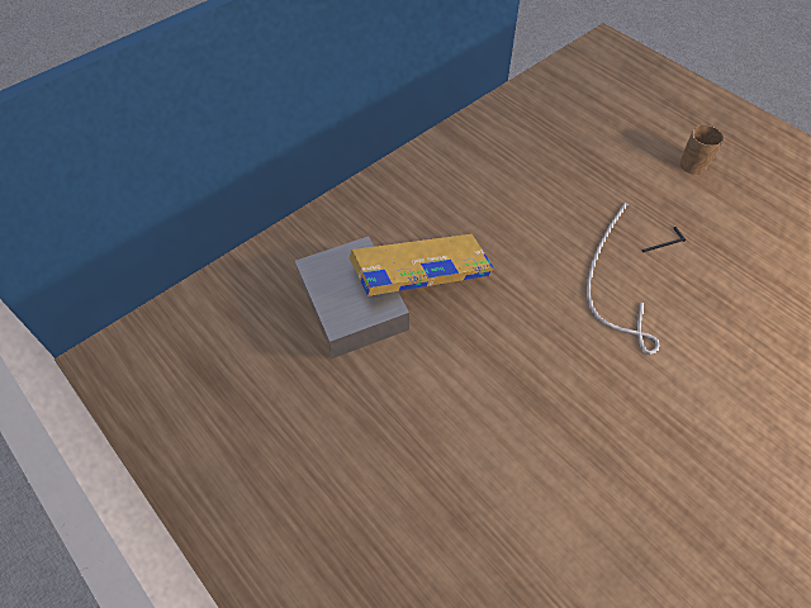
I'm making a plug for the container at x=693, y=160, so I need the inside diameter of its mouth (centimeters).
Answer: 3.5 cm.
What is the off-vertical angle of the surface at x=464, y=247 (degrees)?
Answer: 73 deg.
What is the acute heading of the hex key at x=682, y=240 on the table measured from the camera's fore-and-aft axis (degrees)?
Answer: 72 deg.
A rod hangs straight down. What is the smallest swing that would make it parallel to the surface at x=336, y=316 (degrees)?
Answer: 90 deg.
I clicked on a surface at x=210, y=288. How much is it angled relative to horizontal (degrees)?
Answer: 0 deg.
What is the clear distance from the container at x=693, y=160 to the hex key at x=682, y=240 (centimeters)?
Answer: 9.9 cm.
